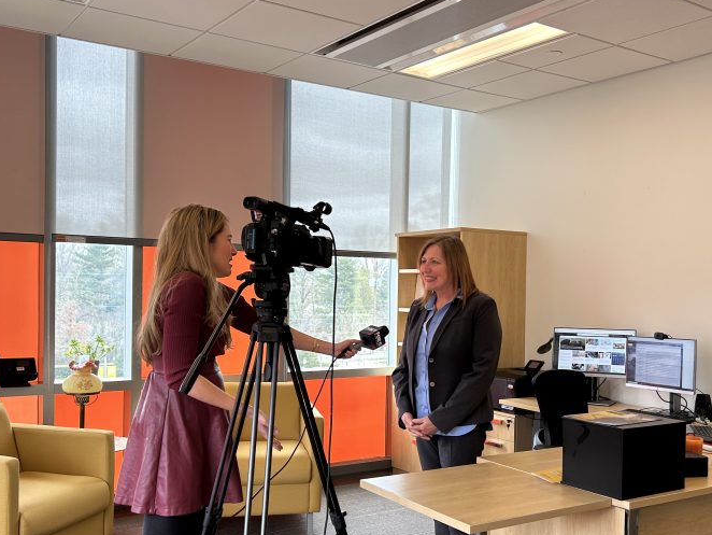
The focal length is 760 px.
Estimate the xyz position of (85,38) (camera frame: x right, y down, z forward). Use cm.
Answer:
(-148, -125, 430)

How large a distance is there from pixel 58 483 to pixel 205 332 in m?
1.98

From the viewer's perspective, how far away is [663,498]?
8.04 ft

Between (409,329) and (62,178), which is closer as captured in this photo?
(409,329)

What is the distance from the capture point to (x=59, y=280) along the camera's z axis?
472 centimetres

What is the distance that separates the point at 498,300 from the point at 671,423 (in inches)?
113

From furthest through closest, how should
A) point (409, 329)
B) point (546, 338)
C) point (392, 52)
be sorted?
point (546, 338) > point (392, 52) > point (409, 329)

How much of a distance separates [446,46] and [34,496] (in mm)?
3129

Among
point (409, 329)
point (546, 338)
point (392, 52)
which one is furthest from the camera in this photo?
point (546, 338)

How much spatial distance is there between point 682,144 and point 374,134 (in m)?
2.38

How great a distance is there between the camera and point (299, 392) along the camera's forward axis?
6.56 ft

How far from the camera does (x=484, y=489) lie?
2461 millimetres

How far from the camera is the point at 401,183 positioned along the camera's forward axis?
6100 mm

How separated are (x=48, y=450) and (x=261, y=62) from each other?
99.6 inches

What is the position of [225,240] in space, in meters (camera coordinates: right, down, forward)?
(-0.40, -0.08, 2.34)

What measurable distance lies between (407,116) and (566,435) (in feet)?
13.2

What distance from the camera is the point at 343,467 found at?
5687mm

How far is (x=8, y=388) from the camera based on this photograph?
14.7ft

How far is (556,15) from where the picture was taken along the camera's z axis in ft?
12.3

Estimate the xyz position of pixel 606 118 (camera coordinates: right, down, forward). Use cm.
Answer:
(161, -95, 489)

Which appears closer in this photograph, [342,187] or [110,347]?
[110,347]

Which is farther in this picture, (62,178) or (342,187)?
(342,187)

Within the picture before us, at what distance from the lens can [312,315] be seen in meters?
5.68
